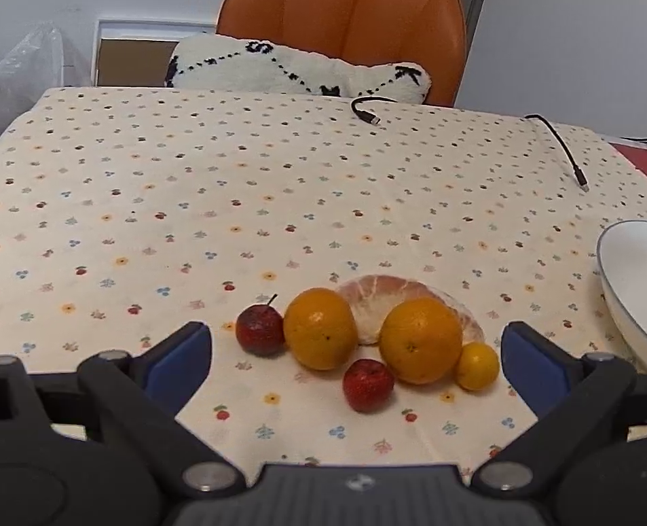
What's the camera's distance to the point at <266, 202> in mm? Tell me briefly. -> Around 362 millimetres.
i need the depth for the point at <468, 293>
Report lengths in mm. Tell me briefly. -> Somewhere near 317 millimetres.
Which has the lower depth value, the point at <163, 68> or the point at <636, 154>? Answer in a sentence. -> The point at <636, 154> is the nearer one.
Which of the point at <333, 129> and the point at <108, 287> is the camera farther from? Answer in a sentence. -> The point at <333, 129> lies farther out.
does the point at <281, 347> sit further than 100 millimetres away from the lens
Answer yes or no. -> yes
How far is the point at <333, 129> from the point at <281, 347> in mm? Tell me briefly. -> ~288 millimetres
